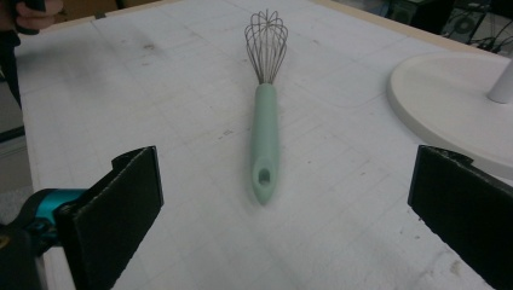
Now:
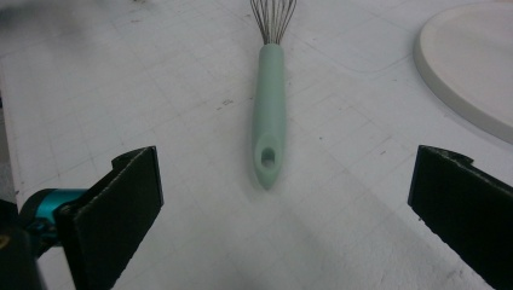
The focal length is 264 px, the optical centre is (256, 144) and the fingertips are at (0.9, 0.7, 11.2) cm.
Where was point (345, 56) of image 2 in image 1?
[329, 94]
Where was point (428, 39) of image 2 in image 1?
[398, 80]
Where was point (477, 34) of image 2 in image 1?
[437, 77]
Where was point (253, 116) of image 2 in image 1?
[251, 143]
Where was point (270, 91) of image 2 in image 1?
[265, 122]
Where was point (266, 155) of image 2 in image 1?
[263, 175]
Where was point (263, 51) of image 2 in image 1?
[258, 89]
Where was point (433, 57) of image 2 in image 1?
[403, 95]
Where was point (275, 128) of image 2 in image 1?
[270, 153]
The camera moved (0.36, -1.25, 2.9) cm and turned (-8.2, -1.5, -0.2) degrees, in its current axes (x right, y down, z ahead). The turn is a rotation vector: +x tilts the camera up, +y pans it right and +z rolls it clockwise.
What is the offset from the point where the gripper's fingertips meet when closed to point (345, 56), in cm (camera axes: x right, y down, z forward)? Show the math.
Match in image 1: (329, 94)
Lens distortion: small
Corrected for the turn = (329, 94) rotated by (8.2, 1.5, 0.2) degrees = (340, 53)
Parallax in x = 340 − 345 = -5 px, too small to triangulate
Depth ≈ 25.6 cm
Right of the camera ≈ 8.7 cm
Down from the camera ≈ -8.7 cm
From the fingertips = (right, down, depth) − fingertips = (8.7, -8.7, 25.6) − (0.9, 0.7, 11.2) = (7.8, -9.4, 14.4) cm
Between the fingers? no
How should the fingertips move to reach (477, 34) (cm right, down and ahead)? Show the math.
Match in image 1: (437, 77)
Lens distortion: small
Corrected for the turn = (437, 77) rotated by (8.2, 1.5, 0.2) degrees = (457, 34)
Parallax in x = 457 − 477 = -20 px
Pixels from centre = 457 − 256 = 201 px
Depth = (focal length × move right − pixels from centre × move ahead) / parallax = (264 × 0.36 − 201 × 2.9) / (-20) = (95.04 − 582.9) / (-20) = -487.86 / (-20) = 24.4 cm
Right of the camera ≈ 20.6 cm
Down from the camera ≈ -10.3 cm
From the fingertips = (right, down, depth) − fingertips = (20.6, -10.3, 24.4) − (0.9, 0.7, 11.2) = (19.7, -11.0, 13.2) cm
Between the fingers? no
